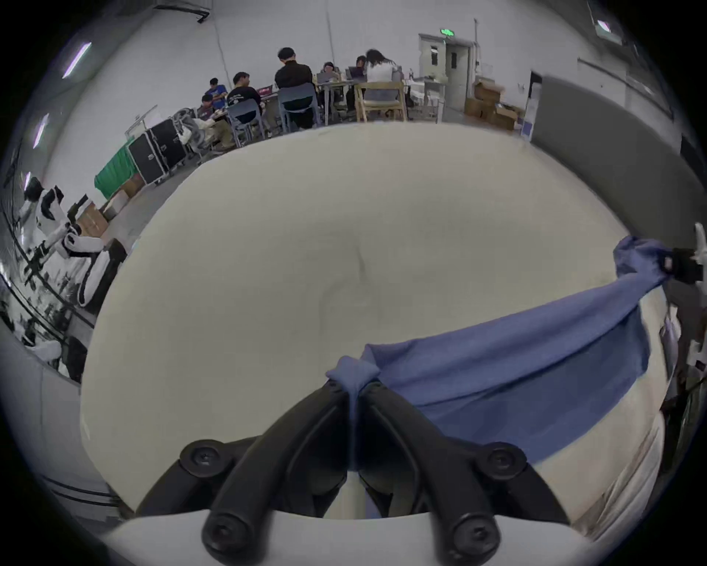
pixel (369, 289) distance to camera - 0.277 meters
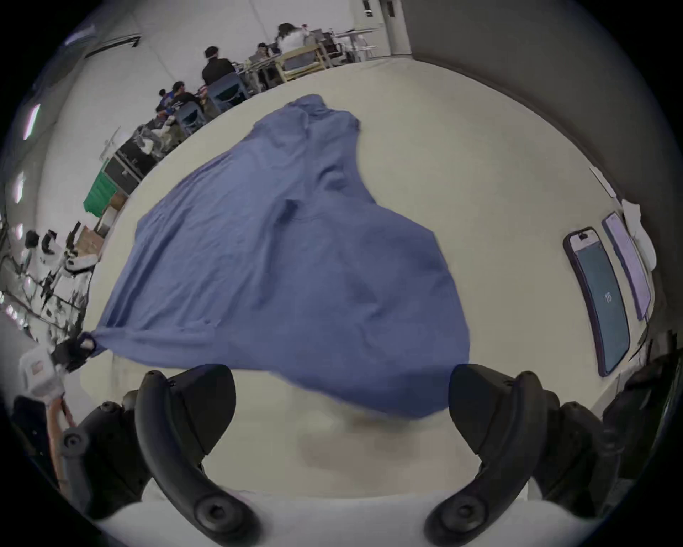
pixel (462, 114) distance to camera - 0.260 meters
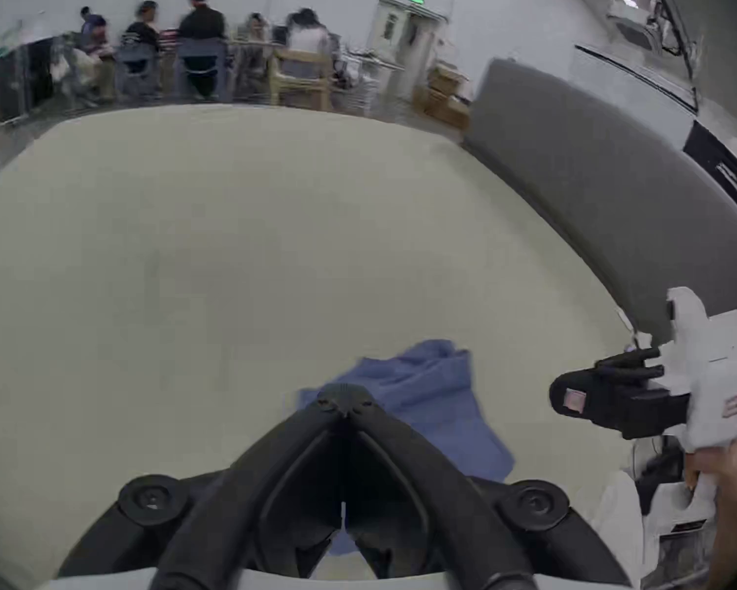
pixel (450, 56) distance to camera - 4.542 meters
